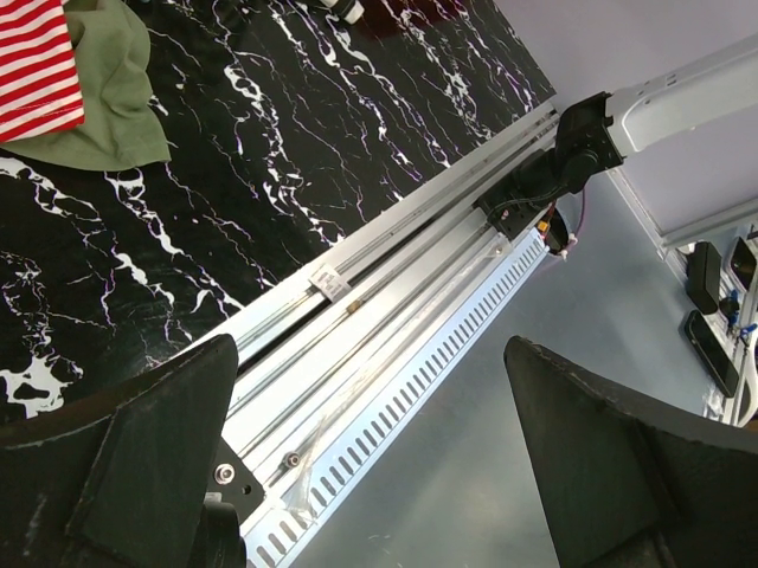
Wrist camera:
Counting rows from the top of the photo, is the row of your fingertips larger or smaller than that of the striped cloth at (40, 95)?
The row number is larger for the fingertips.
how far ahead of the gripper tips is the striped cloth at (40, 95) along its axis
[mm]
Looks like 205 millimeters.
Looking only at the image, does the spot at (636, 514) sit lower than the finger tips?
Yes.
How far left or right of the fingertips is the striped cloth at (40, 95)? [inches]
Around 9 inches left.
